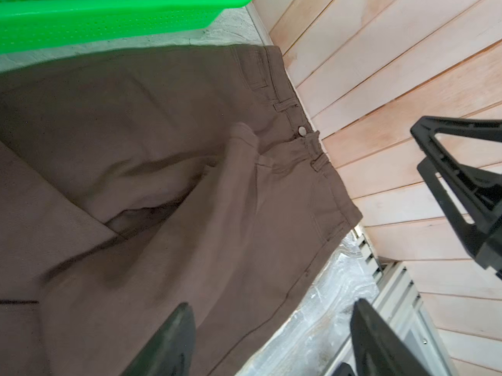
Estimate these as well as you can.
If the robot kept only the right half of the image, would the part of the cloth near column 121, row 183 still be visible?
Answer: no
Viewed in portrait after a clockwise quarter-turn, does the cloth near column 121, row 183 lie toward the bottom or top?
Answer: top
